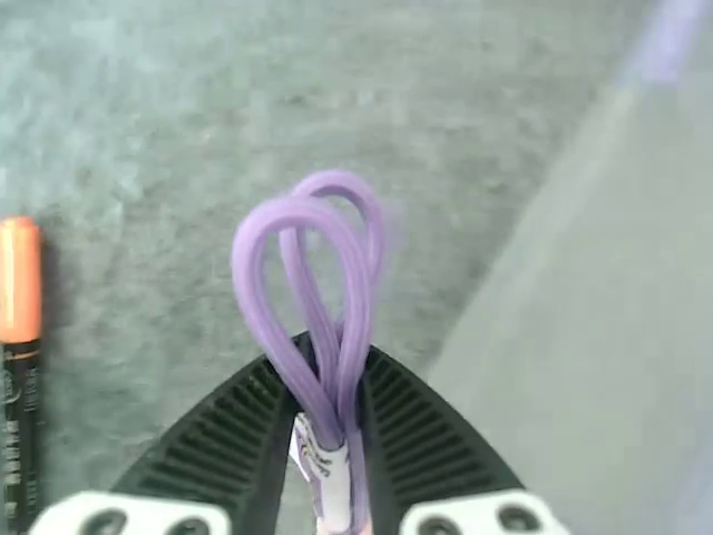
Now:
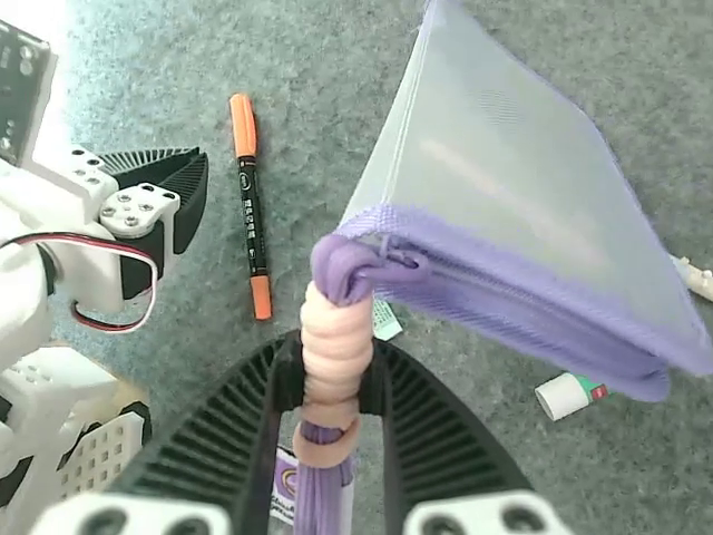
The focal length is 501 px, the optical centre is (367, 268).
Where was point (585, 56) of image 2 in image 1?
[628, 271]
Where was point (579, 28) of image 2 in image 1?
[635, 222]
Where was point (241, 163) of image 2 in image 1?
[7, 353]
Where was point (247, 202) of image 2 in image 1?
[13, 424]
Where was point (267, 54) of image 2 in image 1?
[91, 136]
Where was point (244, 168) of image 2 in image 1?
[12, 364]
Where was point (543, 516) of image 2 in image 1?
on the gripper
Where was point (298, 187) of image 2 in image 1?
[113, 395]
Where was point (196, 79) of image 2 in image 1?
out of view
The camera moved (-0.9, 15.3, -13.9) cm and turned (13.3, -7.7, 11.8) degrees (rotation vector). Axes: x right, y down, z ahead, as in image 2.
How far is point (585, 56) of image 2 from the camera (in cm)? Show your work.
Match in image 1: (628, 271)
Lens distortion: small
Corrected for the turn = (628, 271) rotated by (-13.3, 7.7, -11.8) degrees = (733, 327)
Parallax in y = 327 - 56 = 271 px
Pixels from centre = 327 - 268 = 59 px
Depth = (focal length · move down - pixels from centre · move ahead) / parallax = (501 · 15.3 - 59 · (-13.9)) / 271 = (7665.3 - (-820.1)) / 271 = 8485.4 / 271 = 31.3 cm
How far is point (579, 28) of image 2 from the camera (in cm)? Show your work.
Match in image 1: (635, 222)
Lens distortion: small
Corrected for the turn = (635, 222) rotated by (-13.3, 7.7, -11.8) degrees = (722, 274)
Parallax in y = 274 - 28 = 246 px
Pixels from centre = 274 - 268 = 6 px
Depth = (focal length · move down - pixels from centre · move ahead) / parallax = (501 · 15.3 - 6 · (-13.9)) / 246 = (7665.3 - (-83.4)) / 246 = 7748.7 / 246 = 31.5 cm
